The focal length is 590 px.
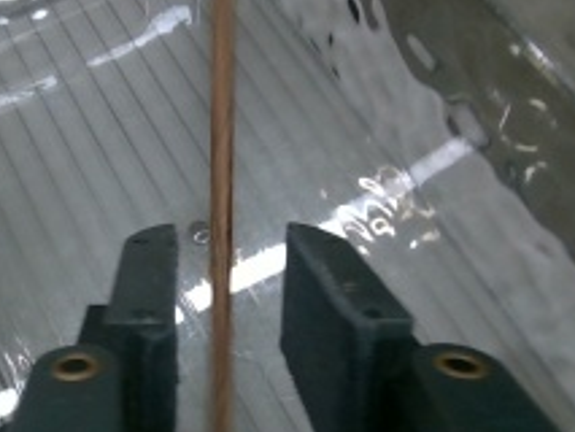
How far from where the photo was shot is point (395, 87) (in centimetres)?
19.8

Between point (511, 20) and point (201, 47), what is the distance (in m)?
0.115

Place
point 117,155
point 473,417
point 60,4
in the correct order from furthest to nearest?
point 60,4
point 117,155
point 473,417

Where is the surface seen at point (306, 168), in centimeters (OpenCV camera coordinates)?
(0.6, -1.7, 21.1)

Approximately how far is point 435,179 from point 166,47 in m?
0.110

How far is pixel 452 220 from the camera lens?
0.206 metres

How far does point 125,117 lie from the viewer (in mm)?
209

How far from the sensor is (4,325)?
173mm

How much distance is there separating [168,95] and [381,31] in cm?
7.7

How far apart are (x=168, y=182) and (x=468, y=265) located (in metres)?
0.104

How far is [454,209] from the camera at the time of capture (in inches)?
7.95

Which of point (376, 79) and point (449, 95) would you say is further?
point (376, 79)

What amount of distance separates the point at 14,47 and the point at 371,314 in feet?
0.634

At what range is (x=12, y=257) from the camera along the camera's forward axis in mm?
182

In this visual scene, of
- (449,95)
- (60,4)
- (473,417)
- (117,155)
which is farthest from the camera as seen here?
(60,4)

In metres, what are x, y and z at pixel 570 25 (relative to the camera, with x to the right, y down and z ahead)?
(0.074, -0.051, 0.173)

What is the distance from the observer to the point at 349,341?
79 mm

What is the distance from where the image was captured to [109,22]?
22.3 centimetres

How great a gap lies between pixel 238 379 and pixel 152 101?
10.5 centimetres

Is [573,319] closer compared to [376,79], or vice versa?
[573,319]

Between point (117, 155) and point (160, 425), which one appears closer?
point (160, 425)

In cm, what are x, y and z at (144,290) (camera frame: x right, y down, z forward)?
(-2.1, 1.1, 8.5)

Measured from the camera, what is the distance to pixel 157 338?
3.01 inches
